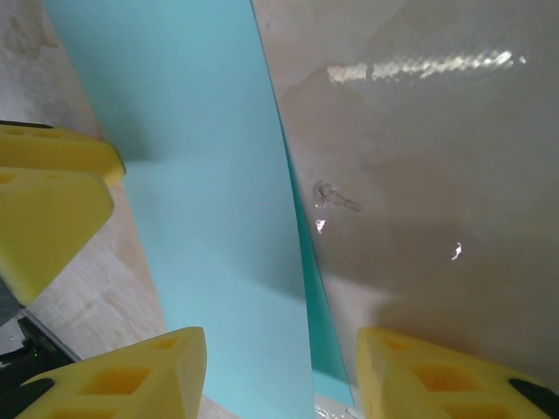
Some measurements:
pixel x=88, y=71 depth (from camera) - 0.14 m
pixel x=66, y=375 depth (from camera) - 0.06 m
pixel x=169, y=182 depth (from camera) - 0.13 m
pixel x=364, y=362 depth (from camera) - 0.09 m
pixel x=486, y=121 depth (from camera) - 0.06 m
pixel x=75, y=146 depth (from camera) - 0.13 m
